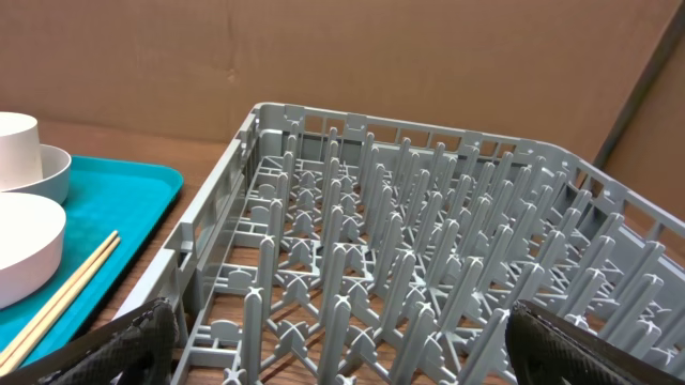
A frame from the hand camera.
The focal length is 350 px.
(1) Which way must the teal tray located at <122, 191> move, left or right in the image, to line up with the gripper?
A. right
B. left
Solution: A
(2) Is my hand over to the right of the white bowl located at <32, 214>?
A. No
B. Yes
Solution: B
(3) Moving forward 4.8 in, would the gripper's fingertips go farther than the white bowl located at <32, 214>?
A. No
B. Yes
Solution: A
